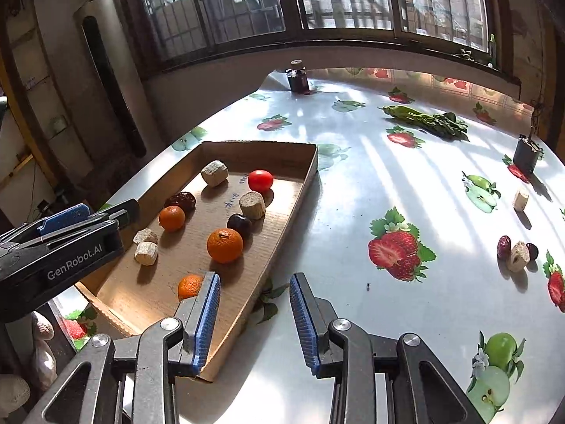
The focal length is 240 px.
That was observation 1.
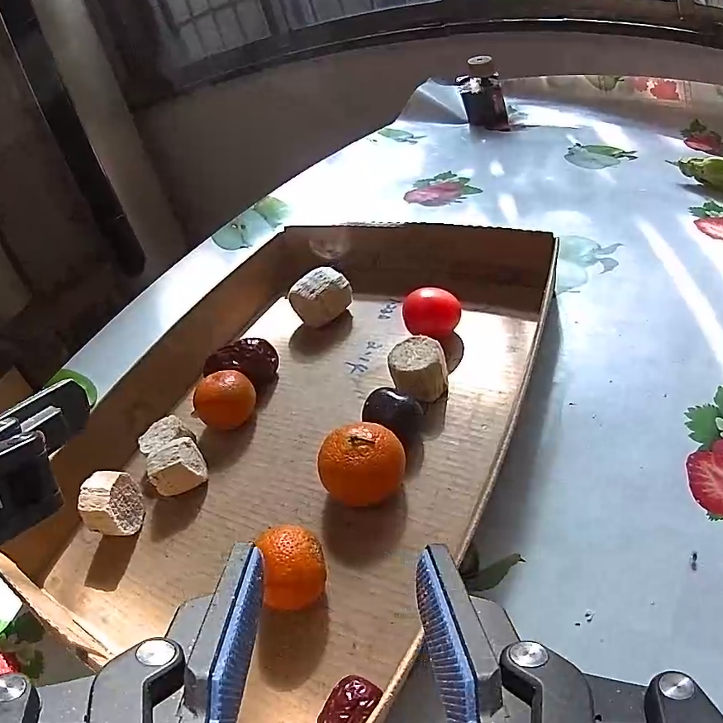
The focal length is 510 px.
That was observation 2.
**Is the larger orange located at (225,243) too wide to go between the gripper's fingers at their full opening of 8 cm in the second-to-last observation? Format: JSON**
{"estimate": false}

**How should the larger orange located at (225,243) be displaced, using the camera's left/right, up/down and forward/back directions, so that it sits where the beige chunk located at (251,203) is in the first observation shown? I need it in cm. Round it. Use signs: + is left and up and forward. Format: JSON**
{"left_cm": -2, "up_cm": 4, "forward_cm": 4}

